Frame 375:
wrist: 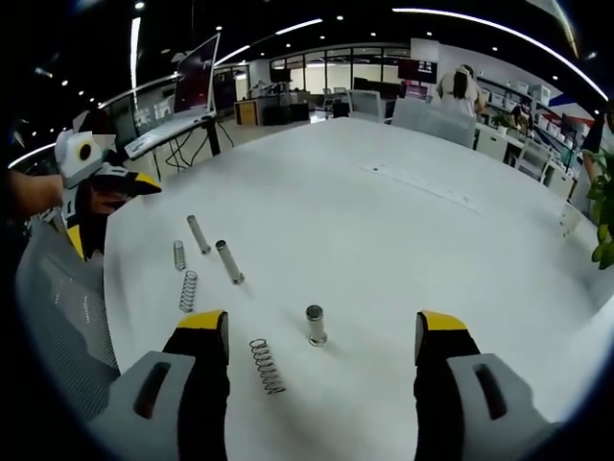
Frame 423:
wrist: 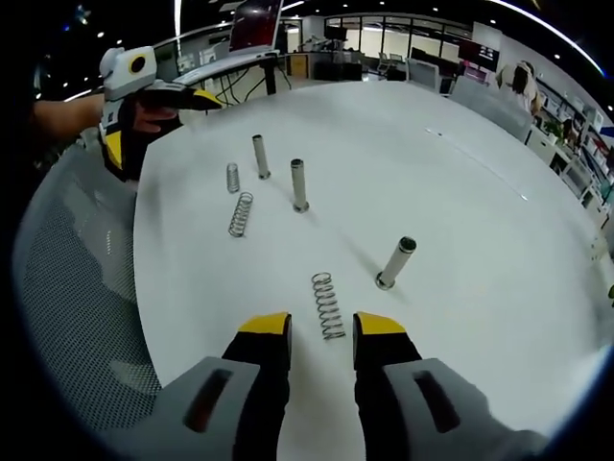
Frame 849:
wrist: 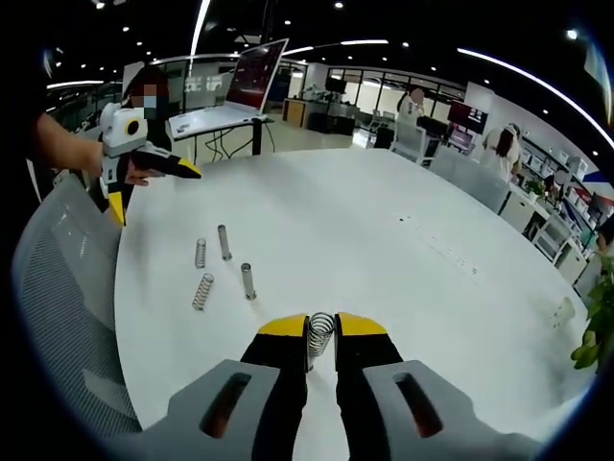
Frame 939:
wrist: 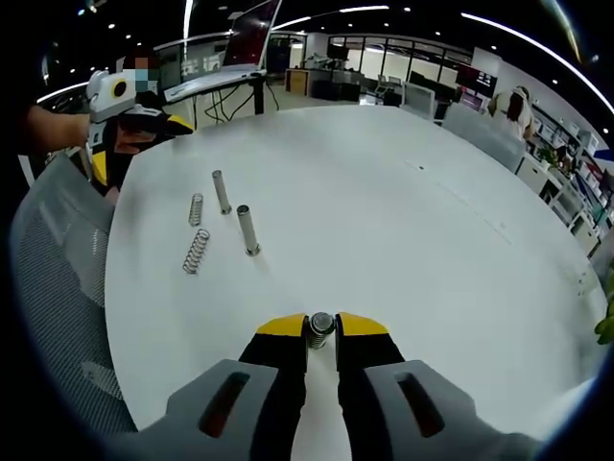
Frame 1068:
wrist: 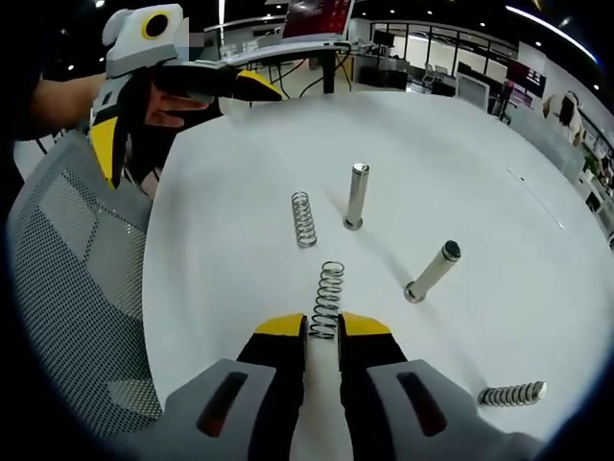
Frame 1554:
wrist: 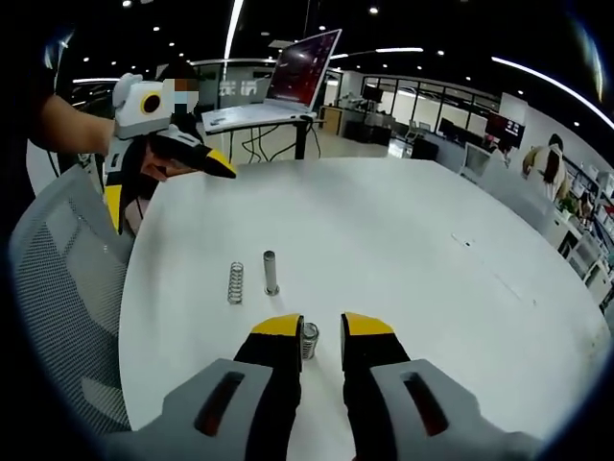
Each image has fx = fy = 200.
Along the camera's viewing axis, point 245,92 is 438.1cm out.
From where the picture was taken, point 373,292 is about 23.3cm away.
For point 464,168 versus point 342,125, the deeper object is point 342,125.
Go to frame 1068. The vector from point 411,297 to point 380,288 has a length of 2.3cm.
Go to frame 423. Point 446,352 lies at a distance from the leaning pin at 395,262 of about 9.2cm.
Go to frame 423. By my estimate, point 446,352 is 11.3cm from the camera.
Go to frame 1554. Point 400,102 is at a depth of 484.4cm.
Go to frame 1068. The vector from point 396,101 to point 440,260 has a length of 53.2cm.
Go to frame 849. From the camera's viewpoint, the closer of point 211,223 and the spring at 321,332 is the spring at 321,332.
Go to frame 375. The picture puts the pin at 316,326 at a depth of 13.6cm.
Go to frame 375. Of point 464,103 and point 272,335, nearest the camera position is point 272,335.
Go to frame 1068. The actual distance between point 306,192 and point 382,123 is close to 23.9cm.
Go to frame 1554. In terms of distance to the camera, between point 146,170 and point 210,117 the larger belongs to point 210,117.
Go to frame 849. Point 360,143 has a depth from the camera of 444.4cm.
